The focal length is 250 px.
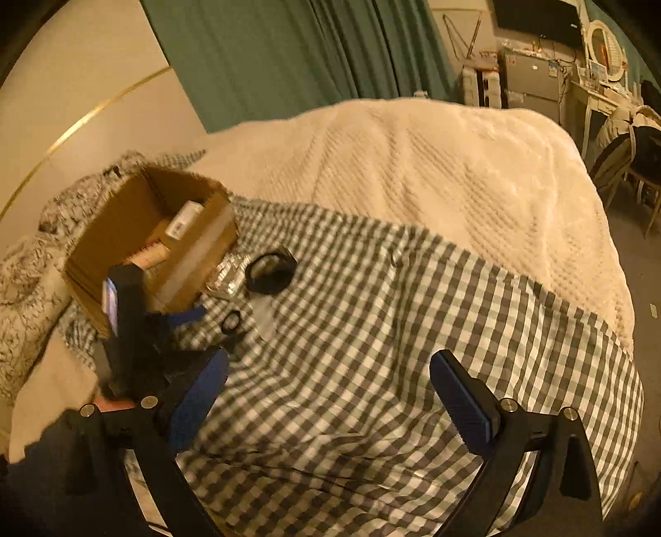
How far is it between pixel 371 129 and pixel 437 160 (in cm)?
16.3

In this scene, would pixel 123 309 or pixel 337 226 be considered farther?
pixel 337 226

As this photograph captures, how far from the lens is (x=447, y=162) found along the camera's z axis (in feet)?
1.12

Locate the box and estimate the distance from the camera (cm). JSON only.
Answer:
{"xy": [136, 231], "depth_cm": 41.6}

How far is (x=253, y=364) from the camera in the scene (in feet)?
0.93

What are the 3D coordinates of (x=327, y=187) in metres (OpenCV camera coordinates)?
(-0.005, -0.154, 0.421)

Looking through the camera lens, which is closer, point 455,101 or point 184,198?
point 184,198

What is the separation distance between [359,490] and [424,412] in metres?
0.08

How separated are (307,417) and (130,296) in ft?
0.64

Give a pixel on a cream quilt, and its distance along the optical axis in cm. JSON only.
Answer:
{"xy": [434, 174], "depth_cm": 34.6}

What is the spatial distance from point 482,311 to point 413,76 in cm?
234.0

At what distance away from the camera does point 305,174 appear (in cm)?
47.0

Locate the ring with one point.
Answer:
[231, 322]

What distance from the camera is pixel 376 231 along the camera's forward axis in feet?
1.05

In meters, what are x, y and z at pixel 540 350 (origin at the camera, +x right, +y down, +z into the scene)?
(0.189, 0.066, 0.164)

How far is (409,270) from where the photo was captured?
0.26 meters

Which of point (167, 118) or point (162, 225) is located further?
point (167, 118)

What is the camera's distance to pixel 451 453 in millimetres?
141

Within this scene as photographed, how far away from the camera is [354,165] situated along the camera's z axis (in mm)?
415

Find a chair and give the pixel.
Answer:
(636,157)

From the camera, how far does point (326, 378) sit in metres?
0.24
